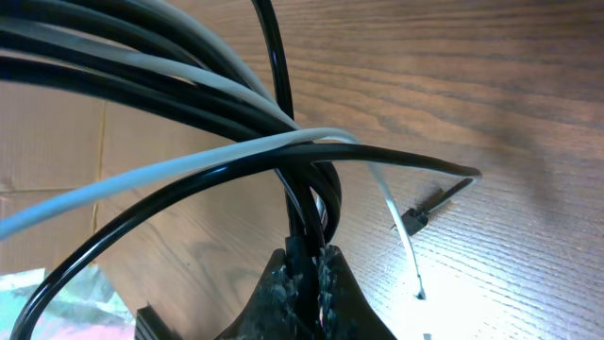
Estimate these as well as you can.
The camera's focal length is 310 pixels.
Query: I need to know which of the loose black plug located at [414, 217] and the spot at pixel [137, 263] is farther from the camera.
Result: spot at pixel [137, 263]
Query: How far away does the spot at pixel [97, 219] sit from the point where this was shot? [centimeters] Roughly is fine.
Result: 79
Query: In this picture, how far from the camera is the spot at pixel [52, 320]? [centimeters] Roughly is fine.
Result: 78
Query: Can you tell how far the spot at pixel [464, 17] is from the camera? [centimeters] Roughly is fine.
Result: 22
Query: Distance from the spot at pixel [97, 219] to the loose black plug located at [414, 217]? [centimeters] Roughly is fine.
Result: 83
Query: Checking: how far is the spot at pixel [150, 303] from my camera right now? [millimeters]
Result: 571
